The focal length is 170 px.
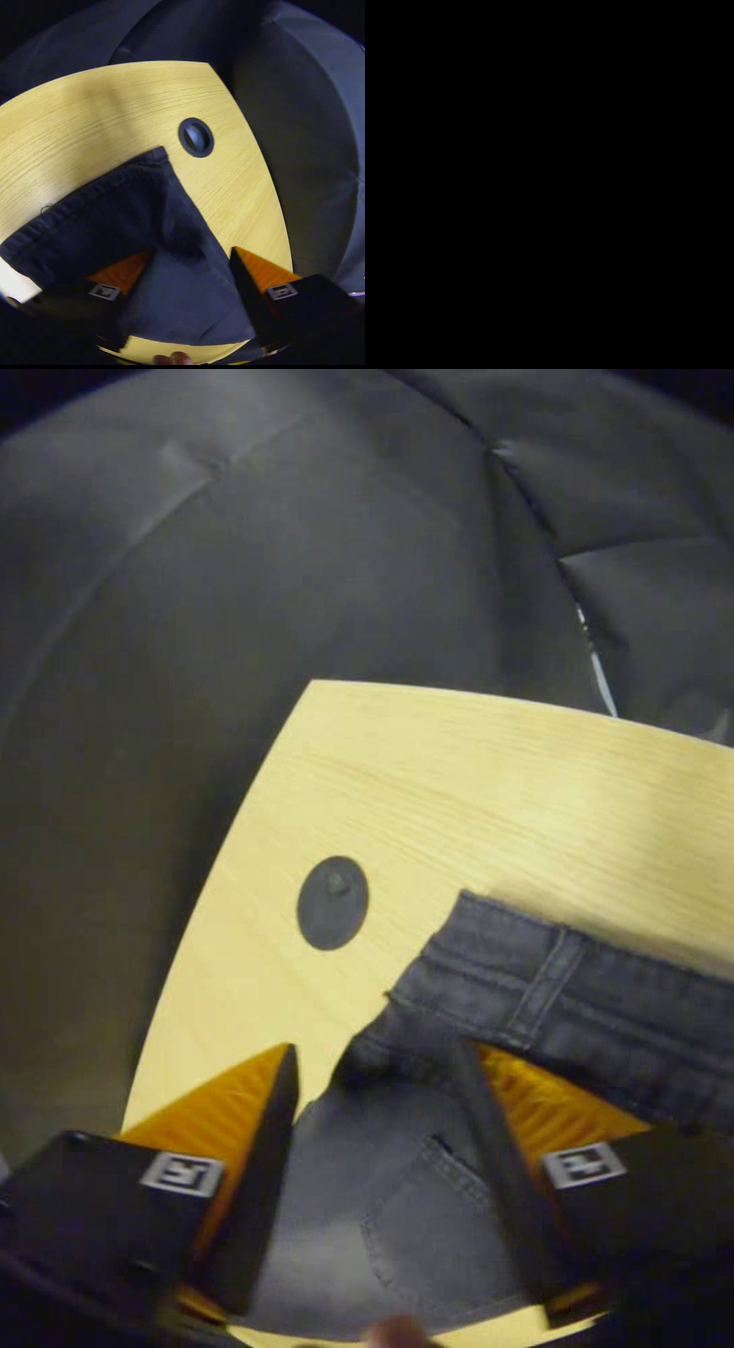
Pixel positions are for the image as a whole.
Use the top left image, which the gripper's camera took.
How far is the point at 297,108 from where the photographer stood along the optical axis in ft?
0.605

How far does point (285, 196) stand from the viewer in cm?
30.3

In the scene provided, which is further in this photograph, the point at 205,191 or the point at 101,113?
the point at 205,191

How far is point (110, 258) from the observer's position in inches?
4.27

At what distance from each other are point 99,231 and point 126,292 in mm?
64

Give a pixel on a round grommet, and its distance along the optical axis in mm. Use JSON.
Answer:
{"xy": [196, 137], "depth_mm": 194}

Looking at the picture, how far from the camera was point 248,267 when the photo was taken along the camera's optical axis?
0.092 m

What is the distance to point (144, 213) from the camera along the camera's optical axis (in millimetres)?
137

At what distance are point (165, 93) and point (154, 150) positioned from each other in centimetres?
9.4

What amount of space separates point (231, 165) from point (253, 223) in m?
0.119

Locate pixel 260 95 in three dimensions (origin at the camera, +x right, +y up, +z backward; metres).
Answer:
(0.131, 0.173, -0.220)

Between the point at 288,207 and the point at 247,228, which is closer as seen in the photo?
the point at 247,228

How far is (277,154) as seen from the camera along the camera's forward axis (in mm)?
265

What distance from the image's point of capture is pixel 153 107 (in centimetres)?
16.3

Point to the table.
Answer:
(41, 137)

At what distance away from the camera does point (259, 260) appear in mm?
99

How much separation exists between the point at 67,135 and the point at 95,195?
6.6 cm

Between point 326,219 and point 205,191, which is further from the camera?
point 326,219

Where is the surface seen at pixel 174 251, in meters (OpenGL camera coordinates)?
(-0.009, -0.076, -0.146)
